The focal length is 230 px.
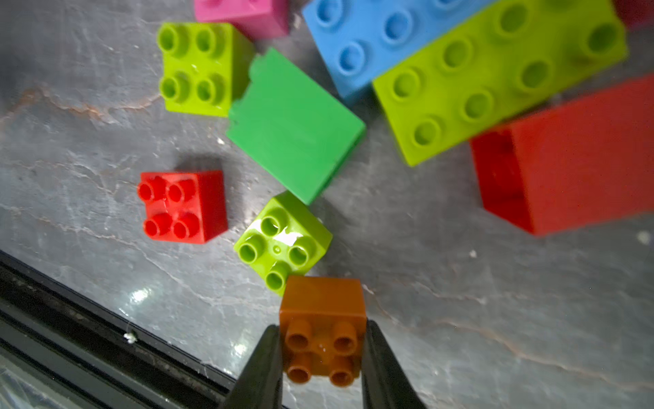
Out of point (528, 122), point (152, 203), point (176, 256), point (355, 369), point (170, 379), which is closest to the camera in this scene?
point (528, 122)

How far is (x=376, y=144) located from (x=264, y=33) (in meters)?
0.067

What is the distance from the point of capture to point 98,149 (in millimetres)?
135

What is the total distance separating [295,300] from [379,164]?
0.064 m

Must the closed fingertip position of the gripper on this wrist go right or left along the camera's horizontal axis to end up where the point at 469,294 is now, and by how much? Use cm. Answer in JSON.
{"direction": "right", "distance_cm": 6.8}

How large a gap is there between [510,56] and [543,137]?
0.026 meters

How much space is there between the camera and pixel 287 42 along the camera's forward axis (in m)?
0.103

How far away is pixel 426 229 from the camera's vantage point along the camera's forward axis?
0.103 m

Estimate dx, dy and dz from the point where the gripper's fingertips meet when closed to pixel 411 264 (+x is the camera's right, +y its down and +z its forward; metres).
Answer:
(0.042, -0.024, 0.013)

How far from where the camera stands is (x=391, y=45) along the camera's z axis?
0.074m

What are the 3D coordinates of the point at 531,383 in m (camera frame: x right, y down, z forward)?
(0.098, 0.078, 0.106)

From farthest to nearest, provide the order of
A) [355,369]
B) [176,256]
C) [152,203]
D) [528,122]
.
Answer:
[176,256] → [152,203] → [355,369] → [528,122]

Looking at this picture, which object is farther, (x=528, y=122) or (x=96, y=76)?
(x=96, y=76)

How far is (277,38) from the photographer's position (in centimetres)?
10.3

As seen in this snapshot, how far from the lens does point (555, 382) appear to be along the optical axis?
0.104 meters

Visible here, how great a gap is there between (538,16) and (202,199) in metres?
0.135

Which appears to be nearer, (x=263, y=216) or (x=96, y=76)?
(x=263, y=216)

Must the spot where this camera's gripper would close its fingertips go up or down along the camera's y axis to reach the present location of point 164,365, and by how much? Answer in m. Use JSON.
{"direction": "down", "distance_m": 0.070}

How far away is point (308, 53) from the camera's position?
101mm

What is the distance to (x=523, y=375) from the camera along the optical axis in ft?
0.349

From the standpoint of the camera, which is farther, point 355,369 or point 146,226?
point 146,226

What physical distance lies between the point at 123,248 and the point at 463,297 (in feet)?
0.645

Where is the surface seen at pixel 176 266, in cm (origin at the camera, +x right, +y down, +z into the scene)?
(-8.7, 3.5, 13.9)

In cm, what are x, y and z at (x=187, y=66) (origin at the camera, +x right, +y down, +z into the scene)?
(-5.5, -5.2, 9.4)

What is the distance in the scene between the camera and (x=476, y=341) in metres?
0.108

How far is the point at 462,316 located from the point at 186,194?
0.452 feet

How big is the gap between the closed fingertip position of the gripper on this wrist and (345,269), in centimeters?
3.1
